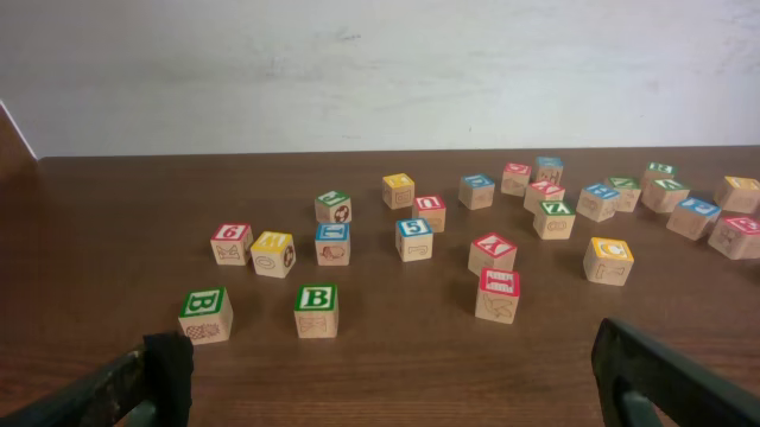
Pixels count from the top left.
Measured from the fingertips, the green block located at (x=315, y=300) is 21.1 cm away.
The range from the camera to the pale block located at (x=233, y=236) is 37.1 cm.
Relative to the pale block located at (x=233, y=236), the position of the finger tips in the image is lower.
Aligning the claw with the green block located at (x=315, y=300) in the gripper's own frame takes 5.0 cm left and 11.9 cm down.
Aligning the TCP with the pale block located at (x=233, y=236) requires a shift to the left.
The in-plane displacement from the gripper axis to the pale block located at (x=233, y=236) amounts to 14.2 cm left and 11.1 cm down.
